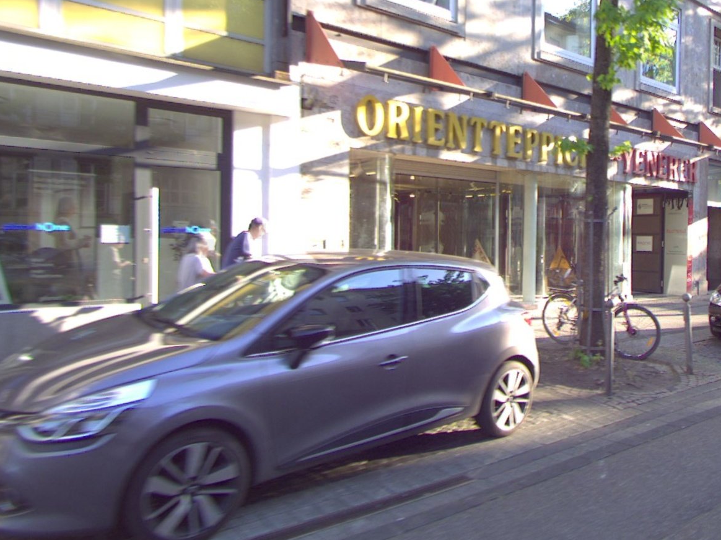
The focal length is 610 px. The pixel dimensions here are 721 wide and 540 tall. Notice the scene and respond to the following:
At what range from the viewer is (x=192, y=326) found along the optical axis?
383cm

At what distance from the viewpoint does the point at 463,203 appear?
1853cm

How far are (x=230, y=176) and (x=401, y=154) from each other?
327cm

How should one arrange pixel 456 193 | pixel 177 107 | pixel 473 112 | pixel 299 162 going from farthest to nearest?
pixel 456 193
pixel 473 112
pixel 299 162
pixel 177 107

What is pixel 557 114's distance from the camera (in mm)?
12117

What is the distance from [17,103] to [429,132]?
5934 mm

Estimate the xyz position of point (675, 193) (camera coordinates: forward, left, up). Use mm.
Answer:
(15378, -8385, 1955)

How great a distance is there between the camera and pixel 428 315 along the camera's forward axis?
174 inches

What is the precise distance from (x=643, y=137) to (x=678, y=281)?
408cm

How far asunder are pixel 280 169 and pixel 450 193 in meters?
9.99

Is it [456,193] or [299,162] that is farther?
[456,193]

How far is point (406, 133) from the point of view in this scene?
9.99m

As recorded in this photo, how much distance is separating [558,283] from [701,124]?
32.3ft

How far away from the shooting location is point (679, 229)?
50.3 ft

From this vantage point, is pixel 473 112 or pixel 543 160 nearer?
pixel 473 112

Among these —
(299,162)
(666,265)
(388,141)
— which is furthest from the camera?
(666,265)

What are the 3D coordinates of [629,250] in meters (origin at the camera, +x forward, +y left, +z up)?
(16.59, -7.62, 0.50)

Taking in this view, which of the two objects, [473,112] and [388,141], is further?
[473,112]

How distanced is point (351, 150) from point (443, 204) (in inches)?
333

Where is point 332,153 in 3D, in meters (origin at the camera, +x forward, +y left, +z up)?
(9.36, 0.40, 1.70)

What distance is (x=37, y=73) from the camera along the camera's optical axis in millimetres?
7135

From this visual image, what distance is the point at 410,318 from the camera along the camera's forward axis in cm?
435

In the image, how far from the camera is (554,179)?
529 inches
